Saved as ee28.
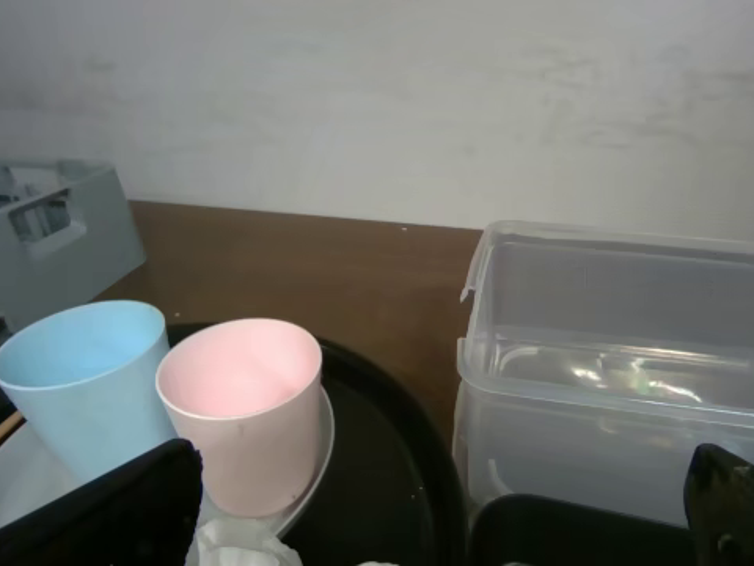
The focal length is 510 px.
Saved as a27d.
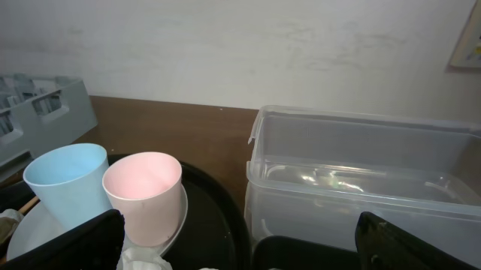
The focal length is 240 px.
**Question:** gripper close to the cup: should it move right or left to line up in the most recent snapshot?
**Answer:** Left

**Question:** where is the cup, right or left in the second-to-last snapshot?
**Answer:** Left

